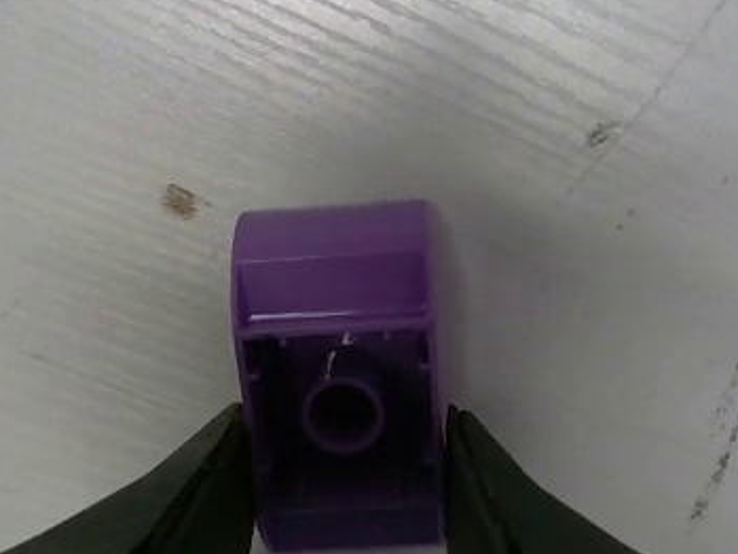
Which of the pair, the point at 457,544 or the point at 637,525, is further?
the point at 637,525

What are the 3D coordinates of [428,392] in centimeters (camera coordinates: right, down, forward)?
(1.0, 1.9, 13.8)

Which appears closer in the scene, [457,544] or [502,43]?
[457,544]

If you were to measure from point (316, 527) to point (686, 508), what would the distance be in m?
0.072

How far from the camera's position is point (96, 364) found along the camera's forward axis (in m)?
0.156

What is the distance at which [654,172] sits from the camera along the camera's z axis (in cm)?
14.4

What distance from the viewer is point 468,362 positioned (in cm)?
15.2

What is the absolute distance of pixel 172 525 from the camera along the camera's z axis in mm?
91

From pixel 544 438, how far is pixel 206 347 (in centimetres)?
6.6

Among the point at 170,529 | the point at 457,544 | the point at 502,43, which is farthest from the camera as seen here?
the point at 502,43

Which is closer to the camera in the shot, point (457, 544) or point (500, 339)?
point (457, 544)

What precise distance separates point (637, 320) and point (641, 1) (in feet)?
0.179

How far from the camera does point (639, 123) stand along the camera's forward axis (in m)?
0.142

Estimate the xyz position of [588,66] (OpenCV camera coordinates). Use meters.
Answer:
(0.037, -0.035, 0.141)

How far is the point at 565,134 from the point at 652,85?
16 mm

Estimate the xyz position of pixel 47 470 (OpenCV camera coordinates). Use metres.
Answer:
(-0.063, 0.038, 0.161)

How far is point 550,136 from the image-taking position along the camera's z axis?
5.64 inches

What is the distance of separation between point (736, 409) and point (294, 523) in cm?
8.4

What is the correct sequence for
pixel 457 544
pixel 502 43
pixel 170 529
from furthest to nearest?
pixel 502 43, pixel 457 544, pixel 170 529

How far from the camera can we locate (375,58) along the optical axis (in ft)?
0.466

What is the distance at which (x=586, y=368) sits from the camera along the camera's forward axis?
0.151 metres

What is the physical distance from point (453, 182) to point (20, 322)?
0.084 meters

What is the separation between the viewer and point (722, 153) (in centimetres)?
14.2
